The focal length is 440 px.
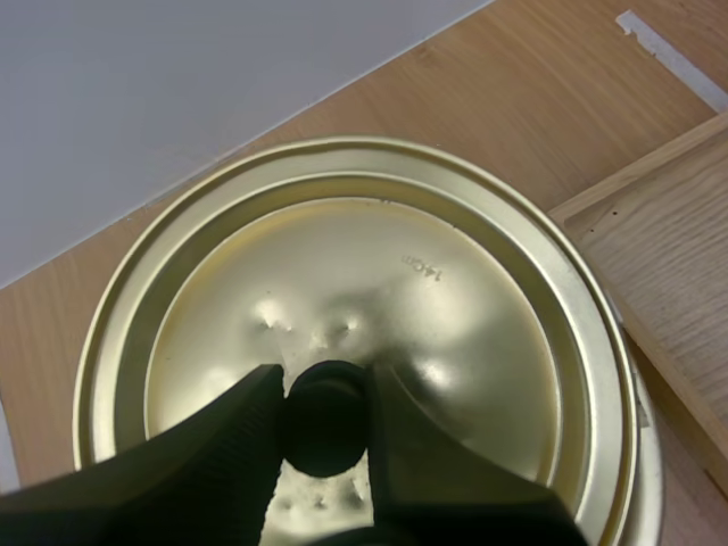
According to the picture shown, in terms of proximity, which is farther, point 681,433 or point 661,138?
point 661,138

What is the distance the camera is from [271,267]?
0.148m

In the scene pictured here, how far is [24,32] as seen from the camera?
23.6cm

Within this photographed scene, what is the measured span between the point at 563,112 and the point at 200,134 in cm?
22.1

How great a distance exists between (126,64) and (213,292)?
19.5cm

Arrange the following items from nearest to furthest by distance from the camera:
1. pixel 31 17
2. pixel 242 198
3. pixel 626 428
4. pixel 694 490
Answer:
pixel 626 428 → pixel 242 198 → pixel 694 490 → pixel 31 17

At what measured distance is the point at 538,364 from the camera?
136 millimetres

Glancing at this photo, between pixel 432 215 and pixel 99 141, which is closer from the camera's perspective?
pixel 432 215

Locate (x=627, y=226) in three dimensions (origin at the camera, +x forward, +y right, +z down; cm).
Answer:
(22.1, 12.8, -2.3)

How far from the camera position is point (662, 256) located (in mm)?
214

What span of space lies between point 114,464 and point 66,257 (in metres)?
0.270

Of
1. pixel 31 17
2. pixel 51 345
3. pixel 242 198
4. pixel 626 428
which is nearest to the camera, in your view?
pixel 626 428

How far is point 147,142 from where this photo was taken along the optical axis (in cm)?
27.5

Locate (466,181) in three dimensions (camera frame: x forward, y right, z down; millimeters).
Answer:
(138, 29, -28)

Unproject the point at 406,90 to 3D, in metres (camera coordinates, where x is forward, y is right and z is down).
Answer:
(0.279, 0.022, -0.115)

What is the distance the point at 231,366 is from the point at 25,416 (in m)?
0.197

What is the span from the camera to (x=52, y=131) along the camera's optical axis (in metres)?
0.263

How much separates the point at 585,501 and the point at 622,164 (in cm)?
18.8

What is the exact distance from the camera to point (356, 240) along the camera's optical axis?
0.146m

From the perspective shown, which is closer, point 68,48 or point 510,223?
point 510,223

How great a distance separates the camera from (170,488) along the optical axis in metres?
0.061

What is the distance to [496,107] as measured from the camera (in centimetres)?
26.4

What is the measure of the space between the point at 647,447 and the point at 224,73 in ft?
0.931
